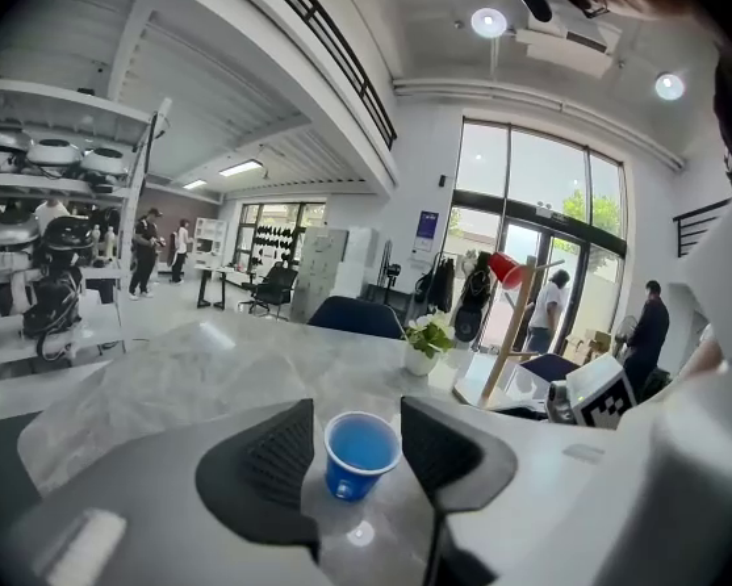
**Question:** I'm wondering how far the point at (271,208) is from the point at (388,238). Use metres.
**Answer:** Around 3.47 m.

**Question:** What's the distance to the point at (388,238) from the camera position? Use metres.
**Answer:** Around 3.54 m.

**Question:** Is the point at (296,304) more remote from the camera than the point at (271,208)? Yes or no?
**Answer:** No.

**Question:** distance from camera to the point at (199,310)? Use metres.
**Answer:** Around 2.78 m.

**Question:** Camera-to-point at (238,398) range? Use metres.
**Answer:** Around 0.25 m.

